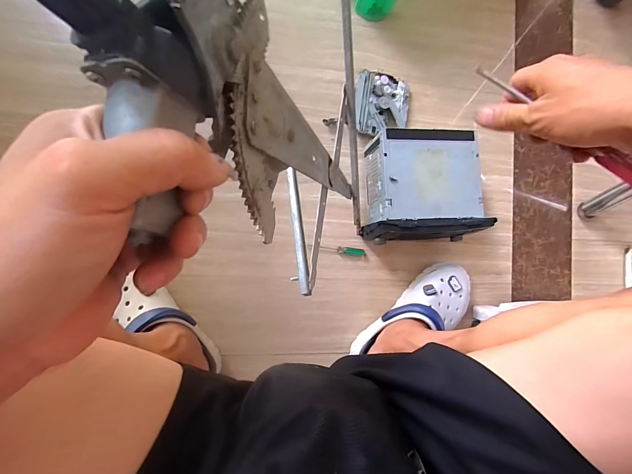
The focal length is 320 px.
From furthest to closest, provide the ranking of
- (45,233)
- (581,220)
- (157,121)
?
(581,220), (157,121), (45,233)

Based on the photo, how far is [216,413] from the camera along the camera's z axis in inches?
13.05

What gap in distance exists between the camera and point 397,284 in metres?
0.637

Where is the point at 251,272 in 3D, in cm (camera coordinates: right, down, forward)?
(-11.9, 6.6, 59.6)

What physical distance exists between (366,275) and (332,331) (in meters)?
0.125

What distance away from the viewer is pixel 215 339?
577mm

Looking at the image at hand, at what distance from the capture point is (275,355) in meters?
0.596

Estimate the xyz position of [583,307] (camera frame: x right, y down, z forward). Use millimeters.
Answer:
(259, 69, 314)

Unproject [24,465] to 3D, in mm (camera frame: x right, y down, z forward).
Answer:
(-183, 144, 203)

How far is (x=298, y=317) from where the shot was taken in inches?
23.95

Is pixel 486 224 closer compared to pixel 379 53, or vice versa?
pixel 486 224

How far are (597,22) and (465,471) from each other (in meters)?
0.917

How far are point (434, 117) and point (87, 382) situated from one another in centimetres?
67.3

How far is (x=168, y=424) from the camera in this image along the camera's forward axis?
12.19 inches

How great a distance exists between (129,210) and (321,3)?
0.677 m

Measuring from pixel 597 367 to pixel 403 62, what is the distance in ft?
1.953

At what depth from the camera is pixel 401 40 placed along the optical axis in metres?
0.655

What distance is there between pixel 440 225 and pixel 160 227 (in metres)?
0.475

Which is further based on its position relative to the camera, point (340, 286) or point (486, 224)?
point (340, 286)

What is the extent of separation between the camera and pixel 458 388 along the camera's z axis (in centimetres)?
33.4

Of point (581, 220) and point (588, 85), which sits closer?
point (588, 85)

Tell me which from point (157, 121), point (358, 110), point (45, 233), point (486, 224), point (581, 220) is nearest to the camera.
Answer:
point (45, 233)

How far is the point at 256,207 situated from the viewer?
22.7 centimetres
